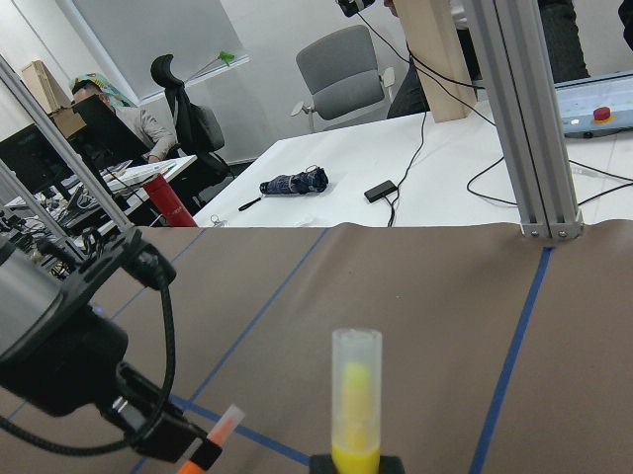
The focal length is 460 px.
In this image, which is closer: pixel <487, 52> or pixel <399, 172>? -> pixel <487, 52>
Compared to pixel <332, 451>, how much farther from the lens is pixel <586, 393> in mm? Digits only. -> 274
Compute the depth of pixel <354, 53> in camera coordinates. Measure in mm. Digits only. -> 2518
Can you tell me which is farther away, pixel <204, 389> or pixel <422, 19>? -> pixel <422, 19>
What's the straight distance from pixel <204, 389> over to pixel <399, 172> in mm? Digits only. -> 732
Between pixel <354, 53> and pixel <487, 52>, how far is it in mm? Digits only. -> 2195
